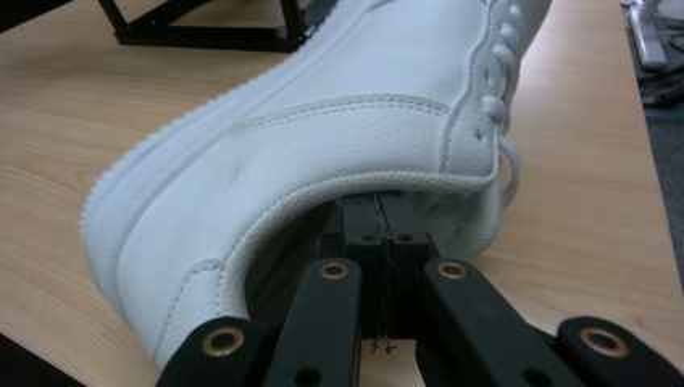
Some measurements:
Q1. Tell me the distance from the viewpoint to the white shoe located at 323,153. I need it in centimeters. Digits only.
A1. 9.0

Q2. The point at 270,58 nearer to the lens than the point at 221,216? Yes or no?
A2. No.

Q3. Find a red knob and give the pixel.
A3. No red knob in view.

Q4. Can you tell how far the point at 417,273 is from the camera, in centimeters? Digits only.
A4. 7.6

